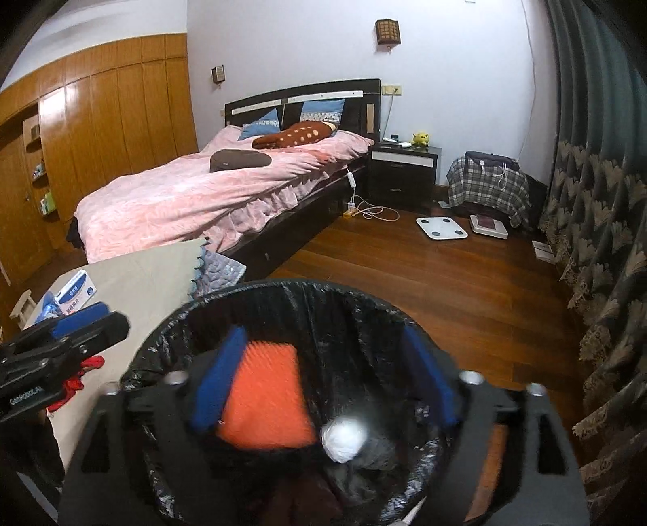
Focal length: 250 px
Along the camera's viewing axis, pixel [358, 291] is 13.0 inches out.
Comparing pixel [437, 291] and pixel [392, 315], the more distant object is pixel [437, 291].
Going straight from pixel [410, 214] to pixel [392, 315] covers 61.9 inches.
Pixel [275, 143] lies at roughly 57.9 inches from the camera.
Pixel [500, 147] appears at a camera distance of 54.2 inches.
